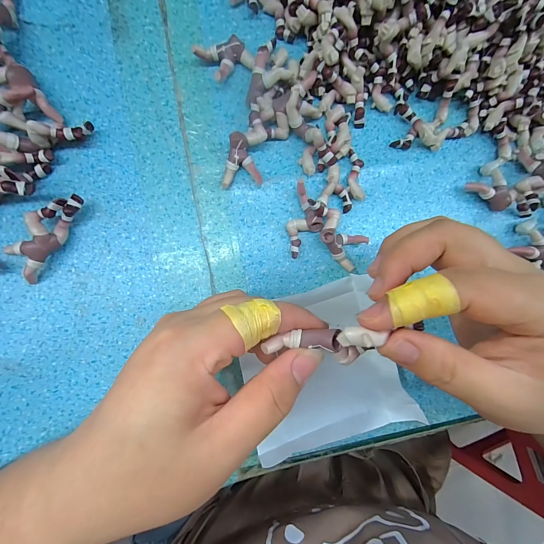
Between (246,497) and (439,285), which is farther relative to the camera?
(246,497)

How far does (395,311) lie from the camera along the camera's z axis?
0.11 meters

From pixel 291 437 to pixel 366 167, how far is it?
21.4cm

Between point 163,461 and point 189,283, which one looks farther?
point 189,283

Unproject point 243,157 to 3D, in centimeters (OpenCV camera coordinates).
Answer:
(-2.0, -8.0, 19.0)

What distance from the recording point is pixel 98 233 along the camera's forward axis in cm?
18.9

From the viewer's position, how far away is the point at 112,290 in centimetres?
19.2

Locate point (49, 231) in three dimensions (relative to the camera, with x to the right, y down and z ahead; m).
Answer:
(-0.145, -0.027, 0.176)

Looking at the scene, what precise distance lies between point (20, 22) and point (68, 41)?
31 millimetres

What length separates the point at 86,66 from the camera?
18.5cm

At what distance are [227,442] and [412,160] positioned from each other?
0.23 metres

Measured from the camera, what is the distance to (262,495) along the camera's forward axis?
0.30 m

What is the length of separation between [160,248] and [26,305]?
0.323ft

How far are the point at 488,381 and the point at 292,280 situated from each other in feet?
0.41

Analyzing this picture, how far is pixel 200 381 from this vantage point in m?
0.10

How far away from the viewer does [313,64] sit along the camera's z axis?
0.618ft

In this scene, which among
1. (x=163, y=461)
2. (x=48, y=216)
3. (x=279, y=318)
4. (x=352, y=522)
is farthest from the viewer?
(x=352, y=522)

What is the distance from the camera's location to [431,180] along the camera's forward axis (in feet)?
0.71

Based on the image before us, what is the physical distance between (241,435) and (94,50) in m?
0.26

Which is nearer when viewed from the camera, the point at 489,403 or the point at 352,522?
the point at 489,403

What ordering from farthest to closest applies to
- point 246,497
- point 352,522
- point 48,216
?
point 246,497 → point 352,522 → point 48,216

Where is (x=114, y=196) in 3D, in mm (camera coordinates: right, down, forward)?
(-111, -53, 190)

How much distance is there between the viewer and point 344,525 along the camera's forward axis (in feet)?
0.68
